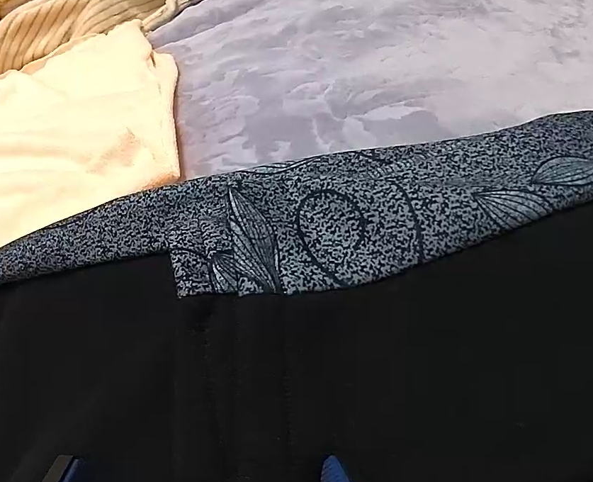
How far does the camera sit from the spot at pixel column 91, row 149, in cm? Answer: 30.9 centimetres
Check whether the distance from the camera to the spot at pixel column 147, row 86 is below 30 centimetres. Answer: no
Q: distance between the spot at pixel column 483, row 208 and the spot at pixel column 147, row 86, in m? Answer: 0.308 metres
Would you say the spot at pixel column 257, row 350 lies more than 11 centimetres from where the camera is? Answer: yes
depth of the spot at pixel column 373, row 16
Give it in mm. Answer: 360 millimetres
